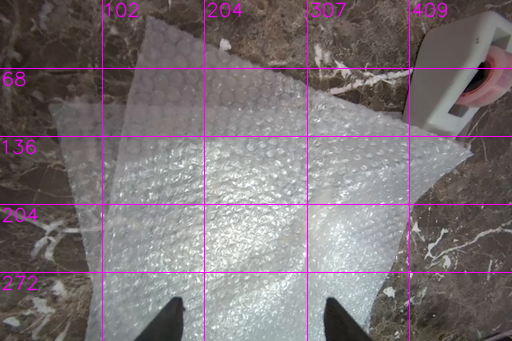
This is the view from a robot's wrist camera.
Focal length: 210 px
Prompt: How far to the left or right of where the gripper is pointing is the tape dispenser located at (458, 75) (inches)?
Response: Right 7.2 inches

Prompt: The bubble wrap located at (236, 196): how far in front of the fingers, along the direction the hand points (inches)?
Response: 4.2 inches

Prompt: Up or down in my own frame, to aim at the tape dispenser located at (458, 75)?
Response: Up

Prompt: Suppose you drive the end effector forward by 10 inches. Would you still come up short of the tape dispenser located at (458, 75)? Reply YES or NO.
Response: NO

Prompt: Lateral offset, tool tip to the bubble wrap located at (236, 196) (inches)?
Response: Left 0.6 inches

